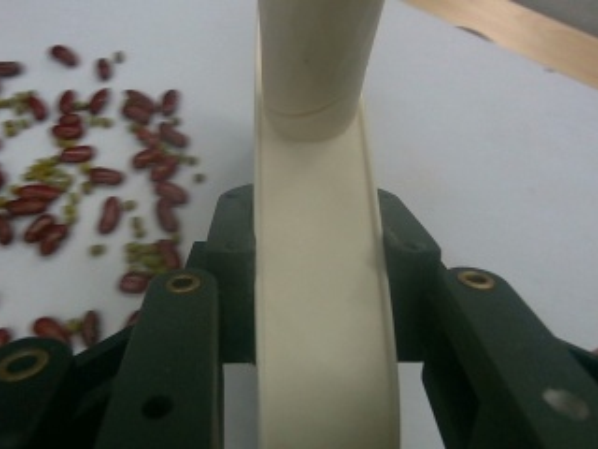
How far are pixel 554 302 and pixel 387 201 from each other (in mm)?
137

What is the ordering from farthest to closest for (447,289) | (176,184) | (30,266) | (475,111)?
(475,111) → (176,184) → (30,266) → (447,289)

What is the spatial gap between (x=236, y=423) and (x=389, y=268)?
9.2cm

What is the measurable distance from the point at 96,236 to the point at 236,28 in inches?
5.91

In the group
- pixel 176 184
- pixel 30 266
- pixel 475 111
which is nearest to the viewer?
pixel 30 266

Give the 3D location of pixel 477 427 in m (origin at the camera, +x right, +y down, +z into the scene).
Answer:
(0.025, 0.029, 0.059)

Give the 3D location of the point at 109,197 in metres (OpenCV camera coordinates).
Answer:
(-0.081, -0.012, 0.169)

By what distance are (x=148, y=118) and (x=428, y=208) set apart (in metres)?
0.14

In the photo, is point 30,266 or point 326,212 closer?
point 326,212

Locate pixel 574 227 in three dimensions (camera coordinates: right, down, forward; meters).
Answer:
(0.140, 0.001, 0.213)

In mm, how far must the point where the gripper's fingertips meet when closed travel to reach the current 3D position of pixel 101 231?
98

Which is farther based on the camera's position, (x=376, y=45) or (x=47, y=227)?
(x=376, y=45)

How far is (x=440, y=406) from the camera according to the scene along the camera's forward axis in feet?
0.24

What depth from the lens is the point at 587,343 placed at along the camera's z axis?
183 millimetres

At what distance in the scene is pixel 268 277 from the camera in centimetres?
8.1

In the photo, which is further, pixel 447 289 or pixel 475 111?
pixel 475 111

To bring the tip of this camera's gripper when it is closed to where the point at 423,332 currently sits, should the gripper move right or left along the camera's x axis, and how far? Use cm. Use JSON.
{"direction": "right", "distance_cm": 2.2}

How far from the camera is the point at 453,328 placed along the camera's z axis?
0.224 ft

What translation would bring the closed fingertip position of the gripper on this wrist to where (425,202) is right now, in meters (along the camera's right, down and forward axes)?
(0.059, -0.017, 0.090)

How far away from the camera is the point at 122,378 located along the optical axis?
0.05m

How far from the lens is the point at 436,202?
204 mm

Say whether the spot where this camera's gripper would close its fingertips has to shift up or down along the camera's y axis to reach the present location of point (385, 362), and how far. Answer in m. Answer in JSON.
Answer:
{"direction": "down", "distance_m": 0.018}

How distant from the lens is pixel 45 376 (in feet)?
0.18

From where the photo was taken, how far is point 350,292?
0.08 meters

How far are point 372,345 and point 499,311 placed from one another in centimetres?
2.2

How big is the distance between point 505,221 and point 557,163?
0.196 feet

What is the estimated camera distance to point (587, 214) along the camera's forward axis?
22.0 centimetres
